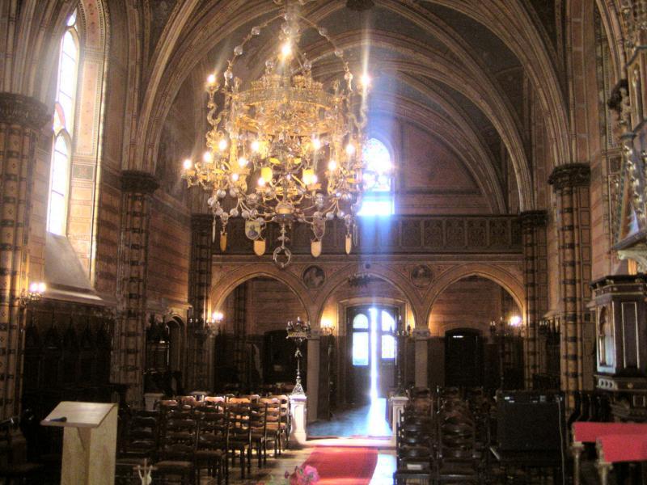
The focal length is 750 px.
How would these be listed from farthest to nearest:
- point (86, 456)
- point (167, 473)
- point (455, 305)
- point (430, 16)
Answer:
point (455, 305) → point (430, 16) → point (167, 473) → point (86, 456)

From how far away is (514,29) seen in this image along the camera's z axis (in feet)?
64.8

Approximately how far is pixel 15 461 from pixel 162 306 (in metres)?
9.39

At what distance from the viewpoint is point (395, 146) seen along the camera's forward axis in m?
30.9

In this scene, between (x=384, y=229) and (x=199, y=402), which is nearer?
(x=199, y=402)

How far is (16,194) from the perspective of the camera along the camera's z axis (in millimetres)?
13242

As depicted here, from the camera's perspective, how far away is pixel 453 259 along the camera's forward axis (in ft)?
82.2

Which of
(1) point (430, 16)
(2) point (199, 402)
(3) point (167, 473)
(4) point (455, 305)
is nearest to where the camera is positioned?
(3) point (167, 473)

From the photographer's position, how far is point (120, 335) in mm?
18953

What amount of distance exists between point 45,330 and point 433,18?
15.2 meters

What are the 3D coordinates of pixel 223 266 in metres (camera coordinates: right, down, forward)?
(-3.40, 0.81, 25.41)

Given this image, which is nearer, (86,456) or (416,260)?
(86,456)

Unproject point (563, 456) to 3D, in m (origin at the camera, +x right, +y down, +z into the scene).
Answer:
(3.25, 2.90, 10.12)

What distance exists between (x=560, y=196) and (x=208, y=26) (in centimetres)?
1095

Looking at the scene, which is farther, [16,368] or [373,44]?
[373,44]

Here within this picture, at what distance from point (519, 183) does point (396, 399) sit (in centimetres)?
1002

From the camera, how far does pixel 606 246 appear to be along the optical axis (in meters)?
16.3

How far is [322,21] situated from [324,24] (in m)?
0.43

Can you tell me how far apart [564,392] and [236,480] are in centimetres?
852

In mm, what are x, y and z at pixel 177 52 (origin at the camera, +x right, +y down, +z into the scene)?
(-4129, -5388, 21141)

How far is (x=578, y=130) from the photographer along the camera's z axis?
61.3ft

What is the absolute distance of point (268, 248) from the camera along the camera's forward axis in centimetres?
2523

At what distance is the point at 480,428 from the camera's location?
560 inches
